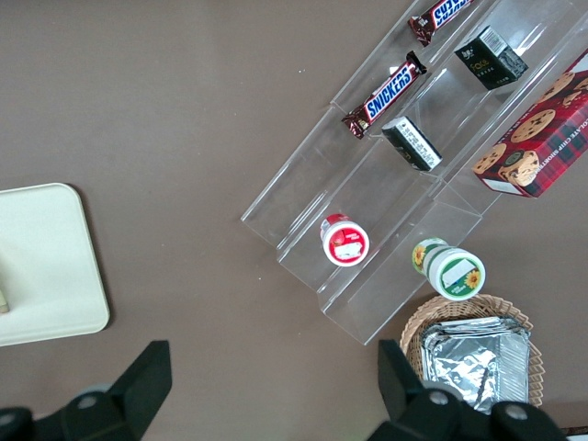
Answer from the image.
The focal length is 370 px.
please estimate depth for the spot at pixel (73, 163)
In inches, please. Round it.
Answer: 23
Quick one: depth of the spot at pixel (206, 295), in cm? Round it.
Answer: 63
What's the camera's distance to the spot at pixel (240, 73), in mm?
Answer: 567
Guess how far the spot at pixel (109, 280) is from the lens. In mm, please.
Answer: 623
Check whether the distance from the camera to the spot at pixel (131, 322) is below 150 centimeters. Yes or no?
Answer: yes
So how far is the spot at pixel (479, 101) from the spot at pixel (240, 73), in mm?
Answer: 376
